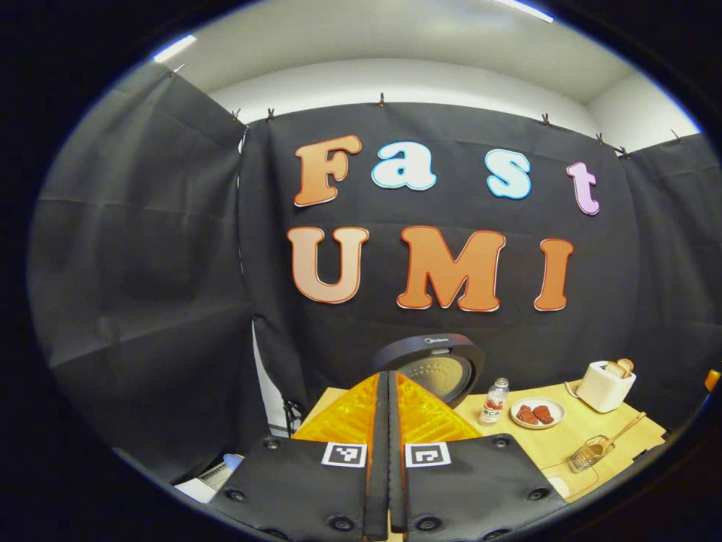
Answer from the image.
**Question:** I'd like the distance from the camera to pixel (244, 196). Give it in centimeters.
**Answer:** 95.6

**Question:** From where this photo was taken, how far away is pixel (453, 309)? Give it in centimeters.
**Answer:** 76.0

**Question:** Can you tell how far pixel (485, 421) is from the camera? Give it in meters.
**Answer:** 0.536

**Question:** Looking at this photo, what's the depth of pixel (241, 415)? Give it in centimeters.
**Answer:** 77.6

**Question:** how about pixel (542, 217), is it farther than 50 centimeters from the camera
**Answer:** Yes.

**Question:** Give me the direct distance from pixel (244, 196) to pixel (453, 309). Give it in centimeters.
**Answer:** 101.2

